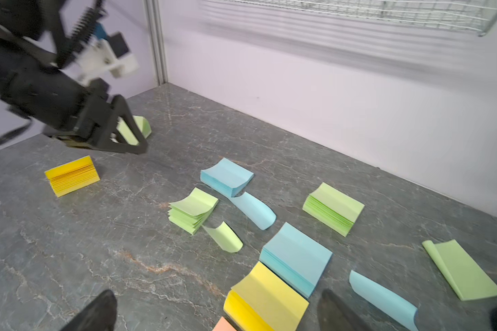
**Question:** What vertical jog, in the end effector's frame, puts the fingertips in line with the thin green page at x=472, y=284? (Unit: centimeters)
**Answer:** 17.7 centimeters down

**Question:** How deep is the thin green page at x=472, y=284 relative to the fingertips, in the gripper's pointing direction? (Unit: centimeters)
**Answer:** ~15.6 centimeters

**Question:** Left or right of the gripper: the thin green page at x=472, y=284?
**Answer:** Right

